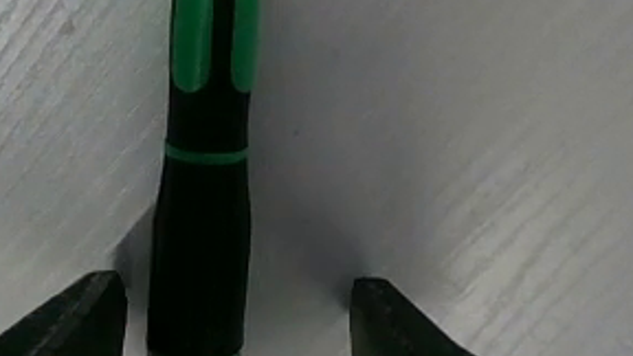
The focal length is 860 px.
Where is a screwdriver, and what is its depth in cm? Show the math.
Location: (203, 194)
Opposite edges: (171, 42), (256, 47)
Size in pixels = sqrt((256 - 171)**2 + (47 - 42)**2) = 85 px
Physical size ~ 1.3 cm
Depth = focal length * physical size / size in pixels = 860 * 1.3 / 85 = 13.2 cm
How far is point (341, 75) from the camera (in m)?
0.135
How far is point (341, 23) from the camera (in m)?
0.132
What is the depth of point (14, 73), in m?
0.137
